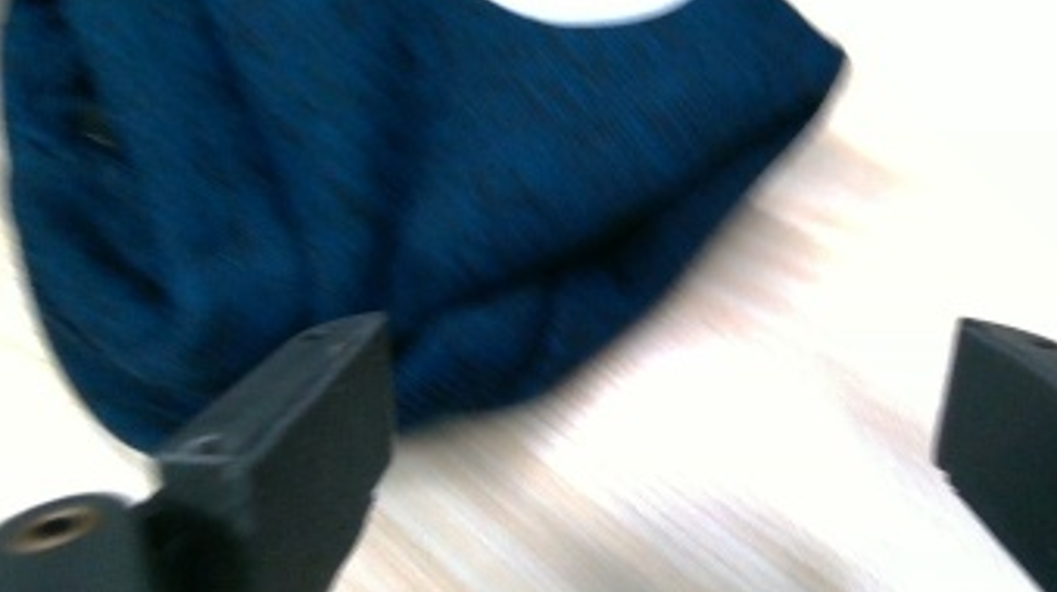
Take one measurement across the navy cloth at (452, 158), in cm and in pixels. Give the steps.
Actual size: about 16.6 cm
Edges: (14, 199), (802, 126)
Size in the image = sqrt((802 - 14)^2 + (199 - 126)^2) = 791 px
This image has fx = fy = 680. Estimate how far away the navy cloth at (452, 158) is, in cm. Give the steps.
Depth = focal length * actual size / size in the image = 680 * 16.6 / 791 = 14.3 cm
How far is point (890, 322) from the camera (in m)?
0.154
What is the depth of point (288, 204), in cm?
13.1
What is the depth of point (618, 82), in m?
0.137
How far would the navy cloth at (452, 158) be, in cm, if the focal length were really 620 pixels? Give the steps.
Depth = focal length * actual size / size in the image = 620 * 16.6 / 791 = 13.0 cm
